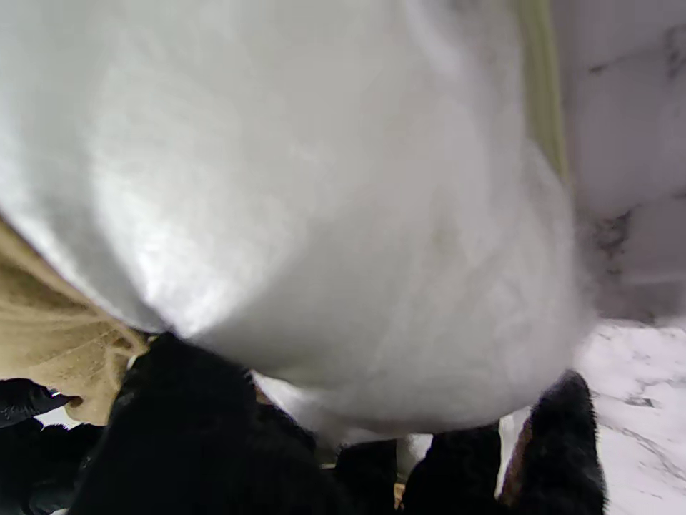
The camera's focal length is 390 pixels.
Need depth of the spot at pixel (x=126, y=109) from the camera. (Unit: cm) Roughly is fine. 6 cm.
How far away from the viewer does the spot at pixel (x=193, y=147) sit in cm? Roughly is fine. 7 cm.
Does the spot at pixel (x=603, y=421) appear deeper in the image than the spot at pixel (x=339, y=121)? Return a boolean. True
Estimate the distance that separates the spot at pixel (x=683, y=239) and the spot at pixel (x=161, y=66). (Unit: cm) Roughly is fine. 14 cm.
